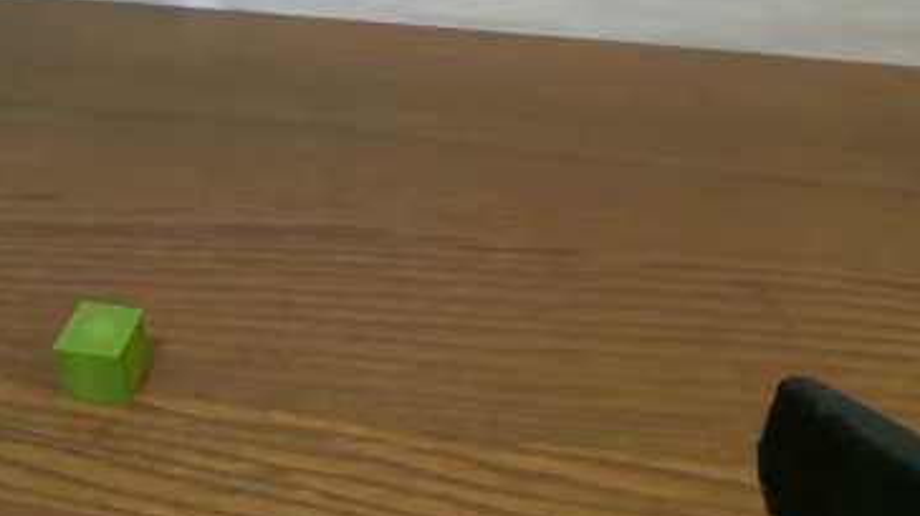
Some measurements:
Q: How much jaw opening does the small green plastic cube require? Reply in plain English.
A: To fit around the small green plastic cube, the fingers should spread 3.5 cm.
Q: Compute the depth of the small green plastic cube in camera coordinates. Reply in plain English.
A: The range from the camera to the small green plastic cube is 30.5 cm.
